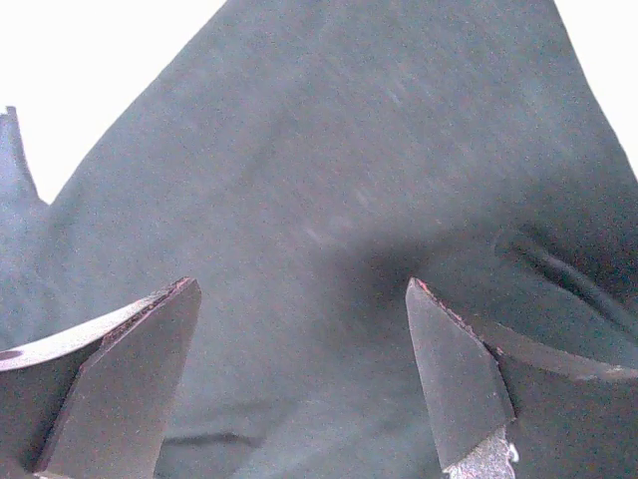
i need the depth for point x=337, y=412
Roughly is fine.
around 9 inches
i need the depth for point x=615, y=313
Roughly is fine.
around 6 inches
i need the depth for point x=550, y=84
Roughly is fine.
around 6 inches
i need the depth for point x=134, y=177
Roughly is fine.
around 12 inches
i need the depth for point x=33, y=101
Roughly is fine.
around 13 inches
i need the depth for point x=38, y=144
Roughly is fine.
around 14 inches
